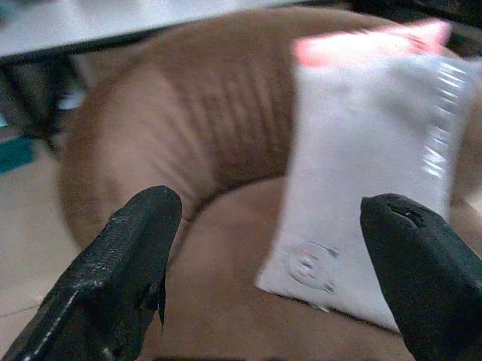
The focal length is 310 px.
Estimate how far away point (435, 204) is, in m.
0.415
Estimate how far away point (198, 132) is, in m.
0.636
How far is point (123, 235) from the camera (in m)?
0.068
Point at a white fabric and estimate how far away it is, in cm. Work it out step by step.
Location: (380, 124)
Endpoints: (332, 309), (390, 60)
Size in the image = √((390 − 332)² + (309 − 60)²) = 256 px
True size ≈ 37.1 cm
Depth = focal length × true size ÷ size in the image = 310 × 37.1 ÷ 256 = 44.9 cm
